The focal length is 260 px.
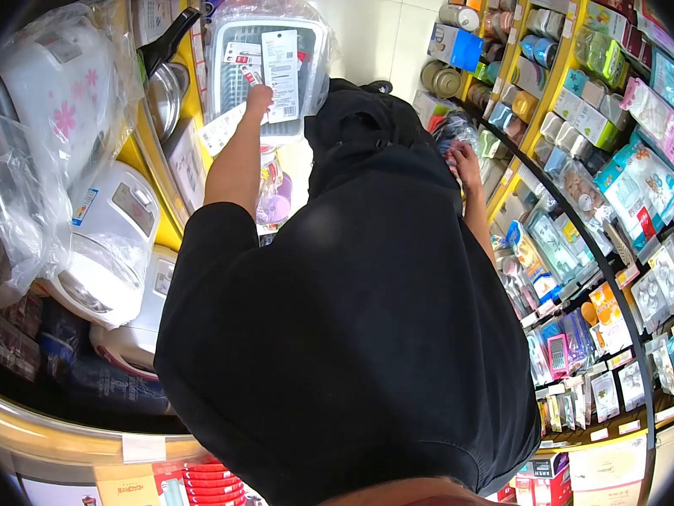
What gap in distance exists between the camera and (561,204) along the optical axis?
2.134ft

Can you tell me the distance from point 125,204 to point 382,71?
123.8 cm

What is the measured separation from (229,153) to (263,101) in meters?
0.220

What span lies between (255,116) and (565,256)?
1.100 meters

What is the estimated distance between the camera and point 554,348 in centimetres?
72.3

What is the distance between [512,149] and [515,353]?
1002 mm

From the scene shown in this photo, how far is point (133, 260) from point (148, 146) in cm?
19.5

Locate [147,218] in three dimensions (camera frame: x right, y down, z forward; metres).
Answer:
(-0.282, -0.051, 0.306)

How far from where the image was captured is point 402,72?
103.4 centimetres

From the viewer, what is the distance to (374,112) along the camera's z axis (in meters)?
0.479

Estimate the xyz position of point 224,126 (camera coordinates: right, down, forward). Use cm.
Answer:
(-30.2, -34.1, 58.8)

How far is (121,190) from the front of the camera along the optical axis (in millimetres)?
257

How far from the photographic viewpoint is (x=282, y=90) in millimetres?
582

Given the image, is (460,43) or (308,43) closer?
(308,43)

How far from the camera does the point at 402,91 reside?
1109 mm

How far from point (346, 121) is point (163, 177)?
38.4 cm

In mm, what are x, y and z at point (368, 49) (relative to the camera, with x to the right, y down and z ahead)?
(152, -982, 955)

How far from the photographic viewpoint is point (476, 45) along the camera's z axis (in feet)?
2.378

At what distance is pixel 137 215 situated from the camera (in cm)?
28.1

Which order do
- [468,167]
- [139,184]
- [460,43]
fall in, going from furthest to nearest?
[460,43]
[468,167]
[139,184]

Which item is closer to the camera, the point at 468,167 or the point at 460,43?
the point at 468,167

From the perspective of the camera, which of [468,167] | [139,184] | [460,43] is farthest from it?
[460,43]
